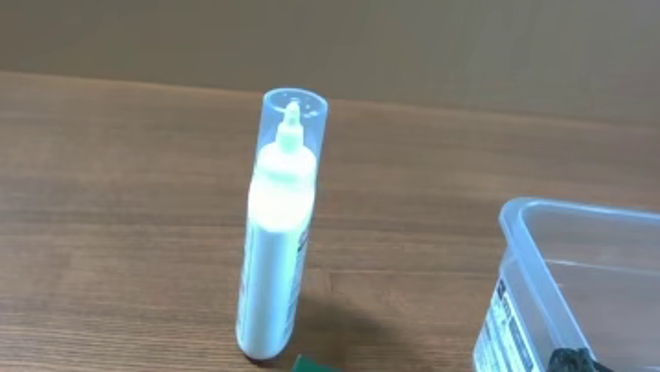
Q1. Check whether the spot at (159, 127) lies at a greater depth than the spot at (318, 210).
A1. yes

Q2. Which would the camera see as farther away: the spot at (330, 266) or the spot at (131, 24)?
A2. It would be the spot at (131, 24).

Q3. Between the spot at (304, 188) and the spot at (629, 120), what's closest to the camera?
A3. The spot at (304, 188) is nearer.

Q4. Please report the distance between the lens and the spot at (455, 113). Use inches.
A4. The spot at (455, 113) sits about 25.8 inches away.

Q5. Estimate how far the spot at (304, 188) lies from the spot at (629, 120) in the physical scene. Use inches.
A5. Roughly 21.8 inches in a straight line.

